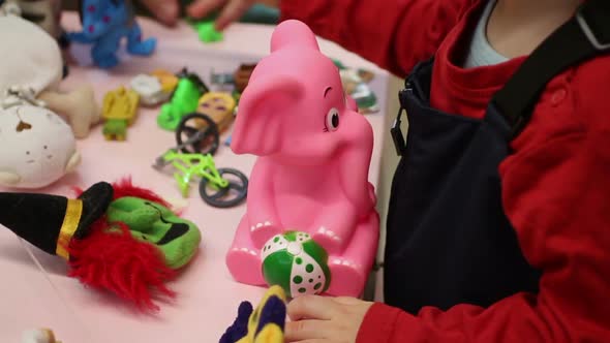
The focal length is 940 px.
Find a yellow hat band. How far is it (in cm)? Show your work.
Position in the image: (68, 226)
Endpoints: (61, 256), (77, 199)
Span in pixels = sqrt((77 - 61)**2 + (256 - 199)**2) = 59 px
Physical span ~ 3.8 cm
Distance = focal length * physical span / span in pixels = 940 * 3.8 / 59 = 60.5 cm
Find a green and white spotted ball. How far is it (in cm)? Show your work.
Position in the image: (296, 263)
Endpoints: (265, 244), (328, 285)
Span in pixels = sqrt((328 - 265)**2 + (285 - 244)**2) = 75 px
Physical span ~ 4.7 cm
Distance = focal length * physical span / span in pixels = 940 * 4.7 / 75 = 58.9 cm
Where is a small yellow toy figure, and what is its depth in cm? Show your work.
Position in the image: (119, 113)
Endpoints: (112, 139), (124, 87)
Span in pixels = sqrt((124 - 112)**2 + (139 - 87)**2) = 53 px
Physical span ~ 4.5 cm
Distance = focal length * physical span / span in pixels = 940 * 4.5 / 53 = 79.8 cm
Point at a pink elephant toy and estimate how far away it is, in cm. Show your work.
Position in the image: (305, 162)
Endpoints: (286, 22), (330, 294)
Span in pixels = sqrt((330 - 286)**2 + (294 - 22)**2) = 276 px
Physical span ~ 17.7 cm
Distance = focal length * physical span / span in pixels = 940 * 17.7 / 276 = 60.3 cm
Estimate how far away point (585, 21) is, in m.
0.490
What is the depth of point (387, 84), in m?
0.877
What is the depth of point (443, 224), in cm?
56.7
